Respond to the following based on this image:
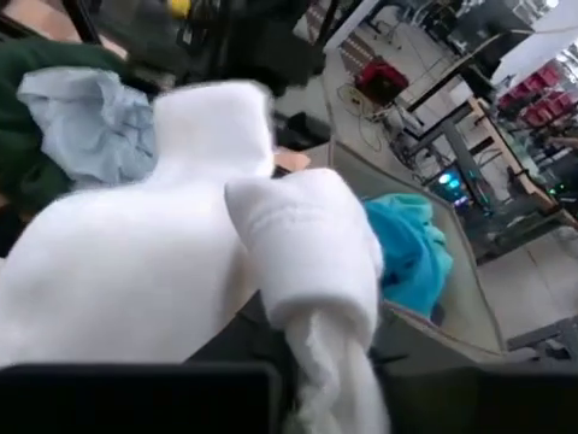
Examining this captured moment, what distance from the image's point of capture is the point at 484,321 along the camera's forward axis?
1.939 ft

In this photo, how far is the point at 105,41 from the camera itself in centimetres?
63.1

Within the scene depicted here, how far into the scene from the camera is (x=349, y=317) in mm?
65

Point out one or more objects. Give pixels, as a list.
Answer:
- garment (174, 265)

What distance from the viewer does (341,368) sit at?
0.061 metres

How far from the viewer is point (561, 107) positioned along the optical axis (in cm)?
384.8

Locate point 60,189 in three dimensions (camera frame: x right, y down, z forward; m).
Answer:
(-0.252, -0.030, 0.415)

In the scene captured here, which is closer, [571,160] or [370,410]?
[370,410]

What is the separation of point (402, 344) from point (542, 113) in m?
4.702

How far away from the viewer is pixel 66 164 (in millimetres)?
411

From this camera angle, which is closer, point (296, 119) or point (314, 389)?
point (314, 389)

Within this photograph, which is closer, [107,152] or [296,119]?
[296,119]

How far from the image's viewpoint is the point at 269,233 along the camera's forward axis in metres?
0.073

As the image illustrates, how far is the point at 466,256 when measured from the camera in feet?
2.239

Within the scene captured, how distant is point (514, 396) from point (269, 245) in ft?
0.147

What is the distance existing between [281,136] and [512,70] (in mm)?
4501

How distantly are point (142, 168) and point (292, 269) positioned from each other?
17.57 inches

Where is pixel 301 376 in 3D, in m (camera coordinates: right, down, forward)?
(0.002, 0.025, 0.062)
